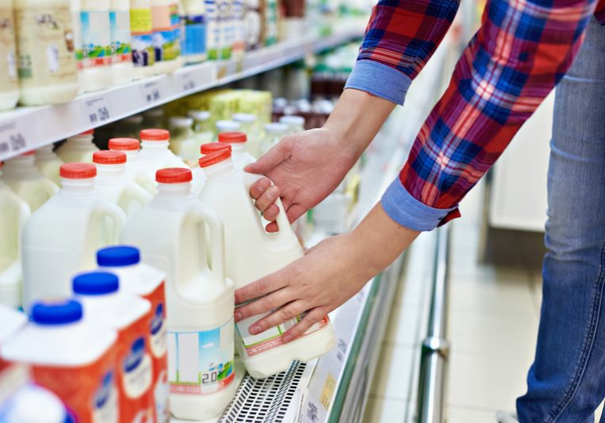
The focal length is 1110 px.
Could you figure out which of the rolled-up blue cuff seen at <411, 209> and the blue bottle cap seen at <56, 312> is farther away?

the rolled-up blue cuff

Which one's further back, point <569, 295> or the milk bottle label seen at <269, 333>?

point <569, 295>

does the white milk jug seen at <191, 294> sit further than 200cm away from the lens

no

